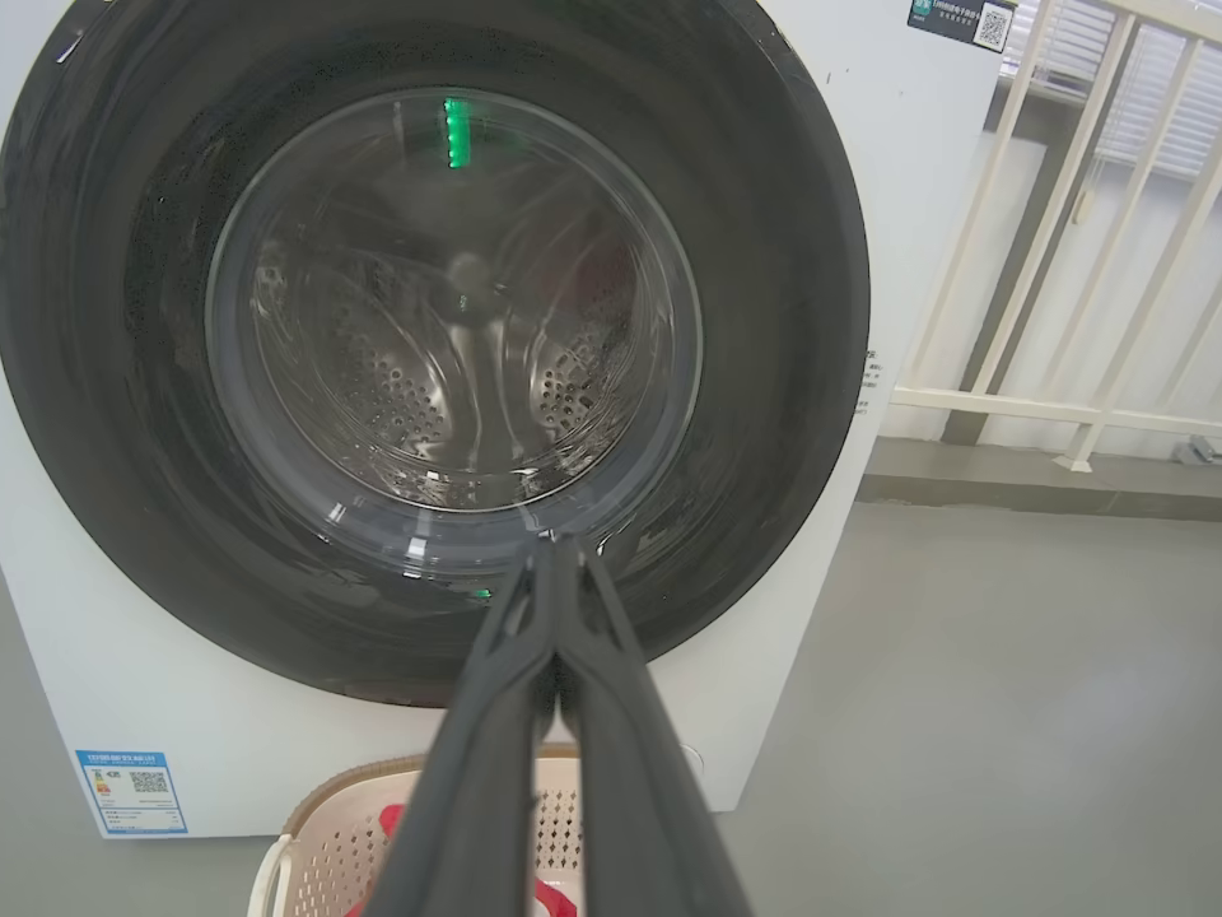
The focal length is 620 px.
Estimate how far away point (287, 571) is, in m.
0.419
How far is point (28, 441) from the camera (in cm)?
37.2
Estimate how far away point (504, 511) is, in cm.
48.8
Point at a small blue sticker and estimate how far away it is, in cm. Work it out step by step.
Position in the image: (125, 774)
Endpoints: (89, 792), (176, 792)
Size in pixels = 176 - 89 = 87 px
Real size ≈ 7.5 cm
Distance = focal length × real size / size in pixels = 620 × 7.5 / 87 = 53.4 cm
